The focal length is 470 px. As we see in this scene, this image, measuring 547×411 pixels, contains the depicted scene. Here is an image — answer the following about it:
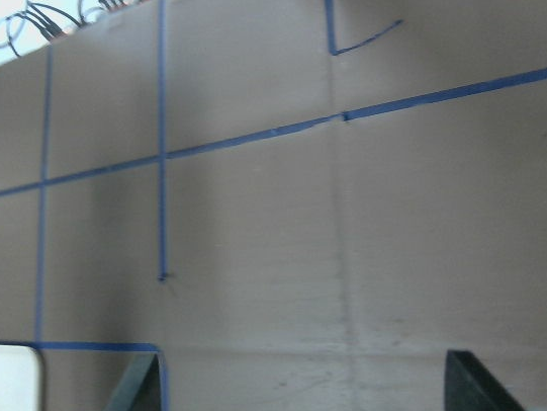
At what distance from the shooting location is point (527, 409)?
0.39 metres

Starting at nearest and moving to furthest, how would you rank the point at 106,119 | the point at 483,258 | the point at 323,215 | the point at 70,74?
the point at 483,258 < the point at 323,215 < the point at 106,119 < the point at 70,74

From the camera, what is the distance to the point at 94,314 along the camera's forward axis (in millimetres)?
637

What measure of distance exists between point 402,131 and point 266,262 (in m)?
0.20

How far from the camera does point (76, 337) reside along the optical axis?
25.47 inches

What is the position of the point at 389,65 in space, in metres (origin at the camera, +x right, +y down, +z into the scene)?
(0.121, -0.146, 0.487)

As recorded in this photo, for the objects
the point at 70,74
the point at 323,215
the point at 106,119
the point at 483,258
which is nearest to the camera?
the point at 483,258

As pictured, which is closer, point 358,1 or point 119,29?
point 358,1

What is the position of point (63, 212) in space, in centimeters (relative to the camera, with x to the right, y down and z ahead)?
(-31.3, 1.0, 69.4)

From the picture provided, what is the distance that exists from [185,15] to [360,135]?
313 millimetres

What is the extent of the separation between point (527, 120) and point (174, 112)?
0.41m

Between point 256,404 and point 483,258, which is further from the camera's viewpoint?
point 256,404

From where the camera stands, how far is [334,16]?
0.53m

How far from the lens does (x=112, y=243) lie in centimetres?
63.8

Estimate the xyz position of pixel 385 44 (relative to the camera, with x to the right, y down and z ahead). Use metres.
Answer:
(0.118, -0.169, 0.492)

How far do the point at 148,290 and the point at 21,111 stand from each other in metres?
0.41

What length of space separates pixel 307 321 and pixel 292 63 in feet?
0.95

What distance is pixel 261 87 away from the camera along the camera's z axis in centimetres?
55.9

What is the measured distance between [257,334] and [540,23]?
411 mm

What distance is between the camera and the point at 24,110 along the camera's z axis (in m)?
0.77

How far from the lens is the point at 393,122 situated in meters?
0.48

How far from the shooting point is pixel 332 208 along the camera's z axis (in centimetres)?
49.5
